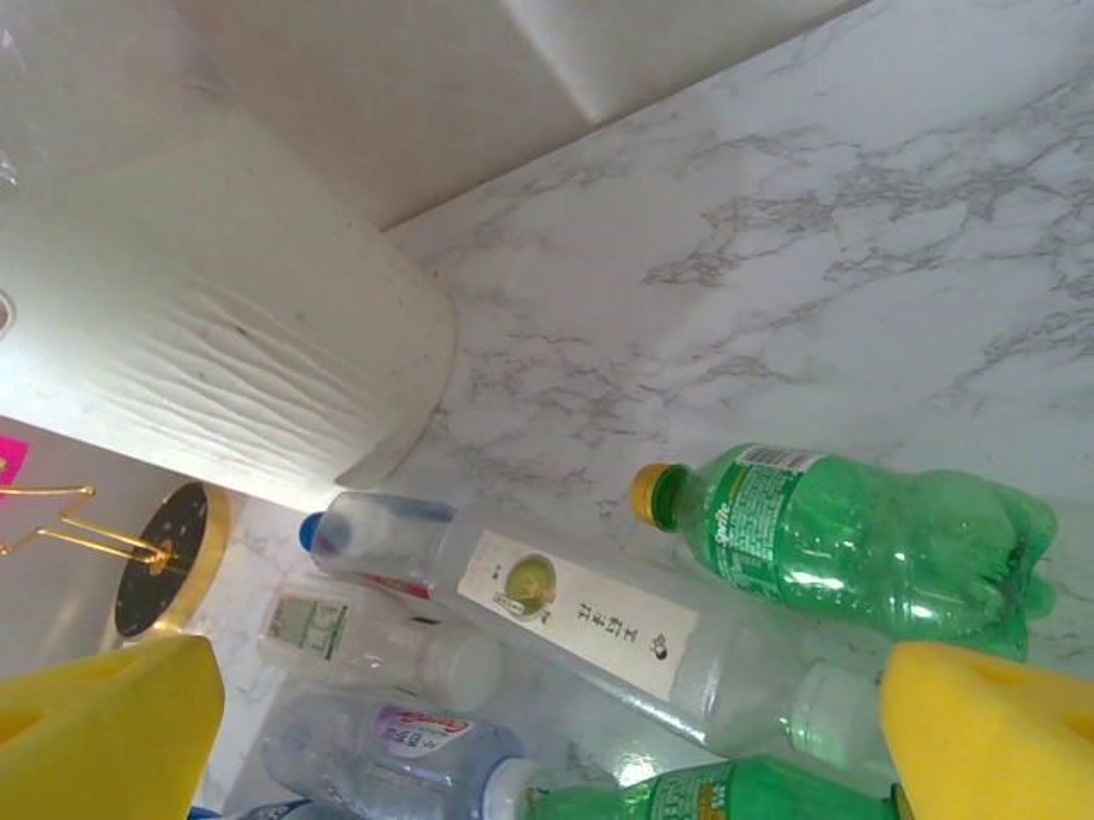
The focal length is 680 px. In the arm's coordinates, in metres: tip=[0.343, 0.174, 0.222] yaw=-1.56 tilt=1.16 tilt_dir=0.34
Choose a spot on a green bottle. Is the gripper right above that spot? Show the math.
Green bottle: at (855, 538)
Spot straight below the gripper: (893, 795)
Gap right in the image: about 0.015 m (measured parallel to the ground, though from here the point appears left of the landing spot)
Gap up in the image: about 0.071 m
Image right, in the arm's axes = (cos(yaw), sin(yaw)) = (cos(-1.56), sin(-1.56)) = (0.011, -1.000)
Image up, in the arm's axes = (-sin(yaw), cos(yaw)) = (1.000, 0.011)
Move = gap right * image right + gap up * image up = 0.015 * (0.011, -1.000) + 0.071 * (1.000, 0.011) = (0.071, -0.014) m
New position = tip + move = (0.343, 0.174) + (0.071, -0.014) = (0.414, 0.160) m
Length of the move = sqrt(0.071^2 + (-0.014)^2) = 0.072 m
Lined up (within 0.02 m)? 0.072 >= 0.02, so no
